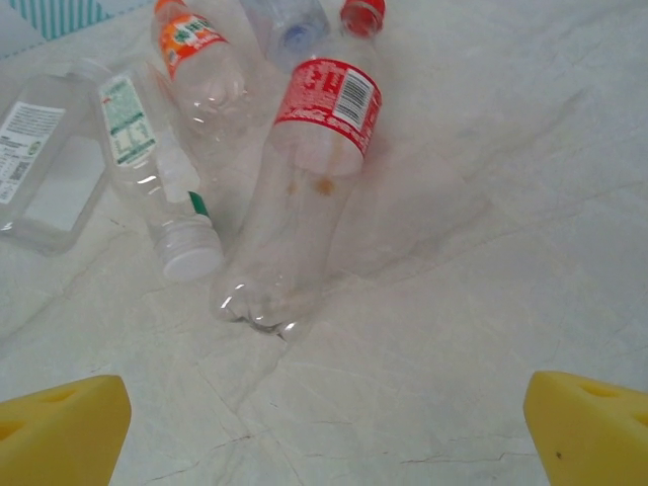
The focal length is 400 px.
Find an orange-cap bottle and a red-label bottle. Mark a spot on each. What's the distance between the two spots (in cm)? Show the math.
Orange-cap bottle: pixel (197, 51), depth ≈ 28.2 cm
Red-label bottle: pixel (314, 173), depth ≈ 22.3 cm
Offset in the image plane ≈ 12.9 cm
Depth offset = 28.2 − 22.3 = 5.9 cm
Total distance = √(offset in the image plane² + depth offset²) = √(12.9² + 5.9²) = 14.2 cm
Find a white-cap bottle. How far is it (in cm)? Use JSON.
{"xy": [152, 173], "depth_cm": 25.8}
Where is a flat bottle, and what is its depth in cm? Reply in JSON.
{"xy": [41, 173], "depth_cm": 29.6}
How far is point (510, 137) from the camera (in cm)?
25.5
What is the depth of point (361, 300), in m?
0.24
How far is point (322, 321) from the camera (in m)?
0.25
